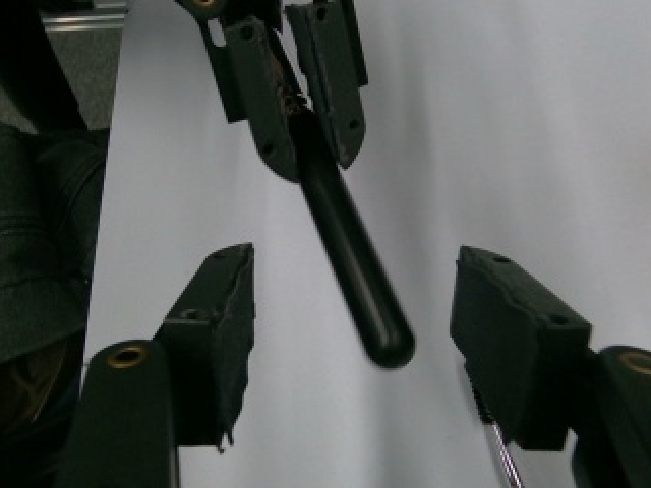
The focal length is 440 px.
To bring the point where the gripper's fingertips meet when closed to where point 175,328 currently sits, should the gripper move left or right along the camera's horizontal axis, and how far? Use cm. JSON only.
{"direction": "left", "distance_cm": 2.9}

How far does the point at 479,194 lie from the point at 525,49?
0.091 m

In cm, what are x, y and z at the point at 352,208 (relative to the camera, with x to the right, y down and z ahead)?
(0.7, -0.9, 11.3)

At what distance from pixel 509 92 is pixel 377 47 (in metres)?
0.074

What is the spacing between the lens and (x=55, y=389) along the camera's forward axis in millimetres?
269

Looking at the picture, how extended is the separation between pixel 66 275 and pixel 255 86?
0.232 m

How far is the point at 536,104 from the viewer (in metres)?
0.226

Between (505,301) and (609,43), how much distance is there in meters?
0.230

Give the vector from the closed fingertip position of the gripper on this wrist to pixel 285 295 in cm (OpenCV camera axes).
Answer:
(-2.3, 1.7, 8.5)

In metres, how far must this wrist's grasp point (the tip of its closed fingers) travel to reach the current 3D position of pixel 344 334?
0.085

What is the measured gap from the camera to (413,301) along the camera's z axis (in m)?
0.195

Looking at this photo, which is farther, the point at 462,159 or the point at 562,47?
the point at 562,47

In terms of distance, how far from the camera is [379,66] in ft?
0.781

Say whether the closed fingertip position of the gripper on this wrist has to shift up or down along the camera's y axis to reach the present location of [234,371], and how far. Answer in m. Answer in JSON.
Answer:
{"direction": "down", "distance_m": 0.017}

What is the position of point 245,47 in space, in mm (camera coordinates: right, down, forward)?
(-18, -45, 100)

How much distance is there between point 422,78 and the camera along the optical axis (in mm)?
234

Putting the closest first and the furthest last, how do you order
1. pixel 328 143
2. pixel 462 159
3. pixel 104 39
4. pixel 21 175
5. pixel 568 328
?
pixel 568 328 < pixel 328 143 < pixel 462 159 < pixel 21 175 < pixel 104 39

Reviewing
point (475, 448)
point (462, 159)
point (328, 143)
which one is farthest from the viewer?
point (462, 159)

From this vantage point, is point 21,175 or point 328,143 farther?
point 21,175

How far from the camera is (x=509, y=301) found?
3.03 inches

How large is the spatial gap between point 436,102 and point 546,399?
186 millimetres

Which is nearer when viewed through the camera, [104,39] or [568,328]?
[568,328]

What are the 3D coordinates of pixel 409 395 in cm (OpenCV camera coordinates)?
(3.4, 6.2, 18.2)

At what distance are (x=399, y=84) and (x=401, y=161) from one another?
0.046m

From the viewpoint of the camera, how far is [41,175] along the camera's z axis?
29.5 centimetres

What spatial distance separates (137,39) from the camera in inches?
9.94

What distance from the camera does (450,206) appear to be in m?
0.209
